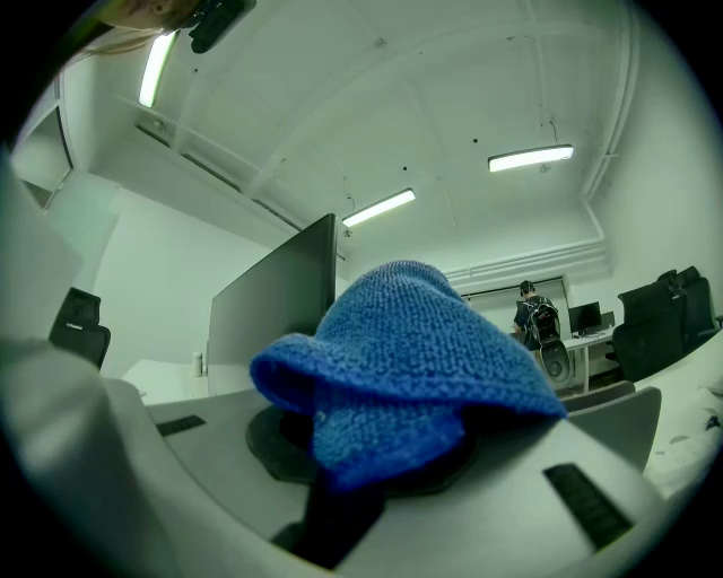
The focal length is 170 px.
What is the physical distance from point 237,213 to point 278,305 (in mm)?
3256

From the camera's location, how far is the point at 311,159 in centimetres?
206.1

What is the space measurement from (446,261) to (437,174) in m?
1.476

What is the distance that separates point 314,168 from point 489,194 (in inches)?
112.70

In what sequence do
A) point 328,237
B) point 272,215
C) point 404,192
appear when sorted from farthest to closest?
point 272,215 → point 404,192 → point 328,237

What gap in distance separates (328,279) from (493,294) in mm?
3362

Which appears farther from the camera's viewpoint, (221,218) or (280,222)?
(280,222)

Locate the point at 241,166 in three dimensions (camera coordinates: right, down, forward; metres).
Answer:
(-2.026, -1.953, 2.021)

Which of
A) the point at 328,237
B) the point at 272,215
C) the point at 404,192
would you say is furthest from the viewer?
the point at 272,215

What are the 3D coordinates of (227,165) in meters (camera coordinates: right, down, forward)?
(-2.270, -1.994, 1.945)

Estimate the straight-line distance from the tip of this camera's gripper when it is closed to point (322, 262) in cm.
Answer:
7.7

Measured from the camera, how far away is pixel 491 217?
250.0 cm

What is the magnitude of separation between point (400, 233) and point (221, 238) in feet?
10.636

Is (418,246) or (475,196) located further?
(418,246)

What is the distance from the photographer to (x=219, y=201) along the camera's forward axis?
6.737 feet

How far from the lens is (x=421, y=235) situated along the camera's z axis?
10.707ft

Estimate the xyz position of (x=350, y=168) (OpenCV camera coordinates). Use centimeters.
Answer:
(-24.7, -178.0, 223.8)

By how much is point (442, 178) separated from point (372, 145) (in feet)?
3.723

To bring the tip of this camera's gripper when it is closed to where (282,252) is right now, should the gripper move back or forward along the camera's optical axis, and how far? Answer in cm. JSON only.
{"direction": "forward", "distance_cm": 6.0}

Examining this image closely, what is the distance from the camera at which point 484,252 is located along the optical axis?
2541mm

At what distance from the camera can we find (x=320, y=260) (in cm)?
12.3

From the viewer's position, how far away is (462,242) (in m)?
2.786

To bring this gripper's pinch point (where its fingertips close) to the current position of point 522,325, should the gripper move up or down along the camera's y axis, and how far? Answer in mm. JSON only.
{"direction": "down", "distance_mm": 368}

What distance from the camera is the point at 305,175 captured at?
2.318 metres

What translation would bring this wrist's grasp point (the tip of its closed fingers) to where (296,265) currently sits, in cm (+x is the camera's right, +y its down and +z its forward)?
(-5.5, -7.2, 3.6)

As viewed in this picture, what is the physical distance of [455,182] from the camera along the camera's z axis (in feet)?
7.412

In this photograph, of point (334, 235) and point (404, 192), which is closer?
point (334, 235)
